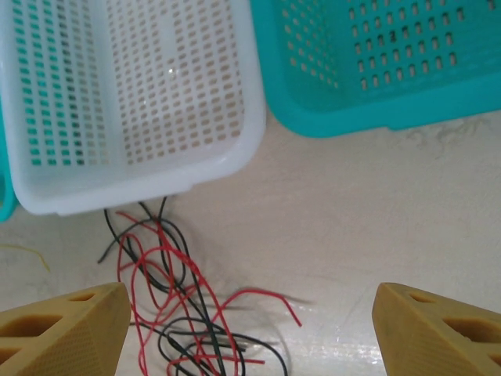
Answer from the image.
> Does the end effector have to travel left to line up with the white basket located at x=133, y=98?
yep
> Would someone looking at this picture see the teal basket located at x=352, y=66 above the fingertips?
Yep.
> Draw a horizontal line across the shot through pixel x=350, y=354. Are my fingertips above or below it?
In the shot, the fingertips are above pixel x=350, y=354.
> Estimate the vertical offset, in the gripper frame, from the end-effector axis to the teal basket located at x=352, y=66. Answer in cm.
It's 4.7 centimeters up in the gripper's frame.
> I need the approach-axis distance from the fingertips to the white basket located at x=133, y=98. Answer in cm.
About 29.5 centimeters along the axis.
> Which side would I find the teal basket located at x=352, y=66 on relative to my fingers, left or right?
From what I can see, right.
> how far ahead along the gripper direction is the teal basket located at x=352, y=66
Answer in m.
It's 0.206 meters.
